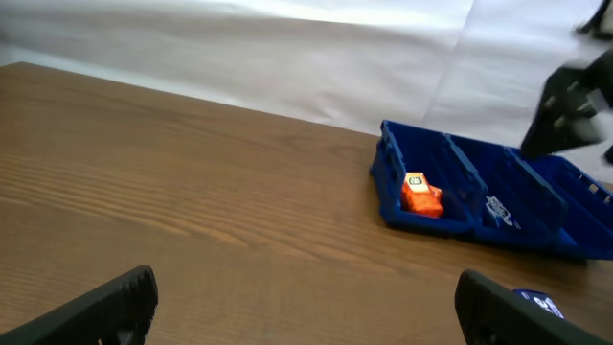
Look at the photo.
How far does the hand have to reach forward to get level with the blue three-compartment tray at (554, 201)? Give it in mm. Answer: That'd be 262 mm.
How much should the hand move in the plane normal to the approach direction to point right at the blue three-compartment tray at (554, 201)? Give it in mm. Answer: Shift 287 mm to the right and 120 mm down.
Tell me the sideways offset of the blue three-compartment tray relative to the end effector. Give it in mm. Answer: Close to 287 mm to the right.
